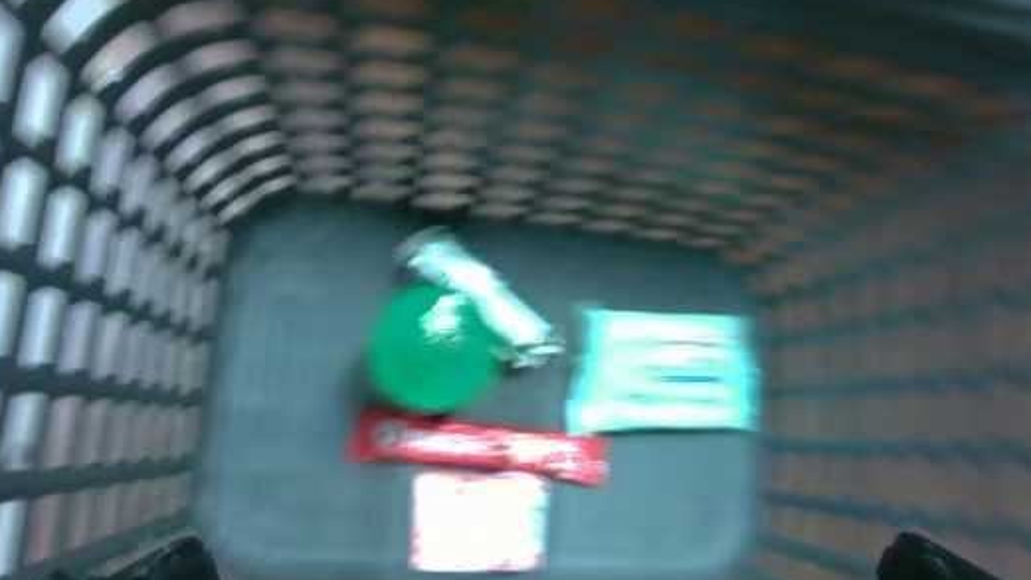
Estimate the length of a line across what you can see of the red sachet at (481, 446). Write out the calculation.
True span ≈ 15.8 cm
Edge pixels: (354, 432), (604, 460)
Apparent span = √((604 − 354)² + (460 − 432)²) = 252 px
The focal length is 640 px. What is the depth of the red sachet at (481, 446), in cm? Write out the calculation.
Distance = focal length × true span ÷ apparent span = 640 × 15.8 ÷ 252 = 40.1 cm
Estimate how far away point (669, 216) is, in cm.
38.9
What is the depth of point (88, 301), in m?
0.238
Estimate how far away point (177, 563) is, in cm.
8.4
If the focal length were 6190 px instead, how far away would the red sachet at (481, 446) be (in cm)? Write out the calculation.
Distance = focal length × true span ÷ apparent span = 6190 × 15.8 ÷ 252 = 388.1 cm
